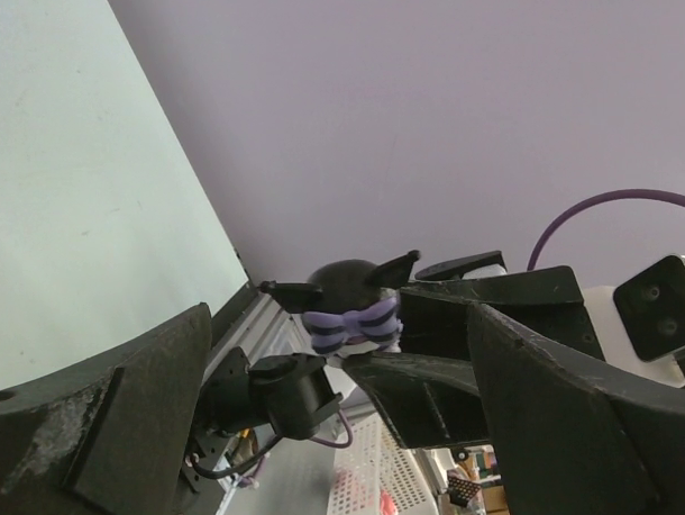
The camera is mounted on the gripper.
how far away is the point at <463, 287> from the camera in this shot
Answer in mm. 213 mm.
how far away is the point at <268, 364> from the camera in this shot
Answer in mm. 476 mm.
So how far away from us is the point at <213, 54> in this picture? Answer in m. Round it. 0.70 m.
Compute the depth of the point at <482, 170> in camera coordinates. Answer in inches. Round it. 27 in.
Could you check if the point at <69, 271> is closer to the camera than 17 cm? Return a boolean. False
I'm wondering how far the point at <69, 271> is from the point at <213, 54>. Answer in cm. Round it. 45 cm.
